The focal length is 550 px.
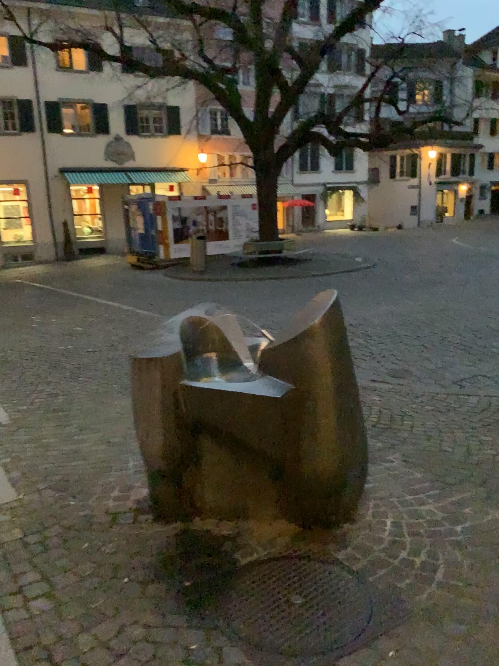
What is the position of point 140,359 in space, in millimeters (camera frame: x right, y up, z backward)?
(-536, -165, -2717)

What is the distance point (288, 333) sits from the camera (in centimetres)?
269

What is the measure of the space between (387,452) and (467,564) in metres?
1.29

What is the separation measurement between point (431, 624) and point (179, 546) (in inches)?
45.8

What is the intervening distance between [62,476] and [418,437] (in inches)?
97.9

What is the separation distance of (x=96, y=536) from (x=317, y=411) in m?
1.25

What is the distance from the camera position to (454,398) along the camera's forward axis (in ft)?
16.1

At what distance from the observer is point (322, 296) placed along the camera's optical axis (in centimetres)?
258

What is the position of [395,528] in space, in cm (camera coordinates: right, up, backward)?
(74, -102, -276)

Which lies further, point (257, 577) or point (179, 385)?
point (179, 385)

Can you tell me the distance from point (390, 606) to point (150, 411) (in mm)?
1366

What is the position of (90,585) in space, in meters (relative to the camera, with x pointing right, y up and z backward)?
(-0.66, -1.09, -2.29)

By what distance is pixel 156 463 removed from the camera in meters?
2.80

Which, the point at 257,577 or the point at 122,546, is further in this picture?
the point at 122,546

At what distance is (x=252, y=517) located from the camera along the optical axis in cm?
282

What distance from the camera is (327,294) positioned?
2.58 meters

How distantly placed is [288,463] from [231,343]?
81 cm

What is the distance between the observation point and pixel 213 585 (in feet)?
7.66

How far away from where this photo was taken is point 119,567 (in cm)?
243

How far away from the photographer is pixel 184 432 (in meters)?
2.78
